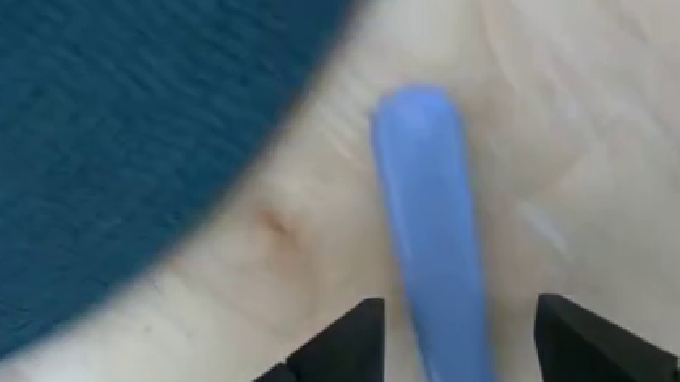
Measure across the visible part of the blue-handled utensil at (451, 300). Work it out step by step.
True size ≈ 1.6 cm
Endpoints: (410, 307), (485, 296)
Size in pixels = √((485 - 410)² + (307 - 296)²) = 76 px
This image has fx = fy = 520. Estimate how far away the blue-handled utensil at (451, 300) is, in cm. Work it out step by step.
Depth = focal length × true size / size in pixels = 520 × 1.6 / 76 = 10.9 cm
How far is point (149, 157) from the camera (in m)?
0.118
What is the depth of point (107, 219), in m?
0.121
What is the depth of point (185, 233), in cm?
12.0
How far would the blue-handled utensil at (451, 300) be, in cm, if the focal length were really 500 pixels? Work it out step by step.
Depth = focal length × true size / size in pixels = 500 × 1.6 / 76 = 10.5 cm
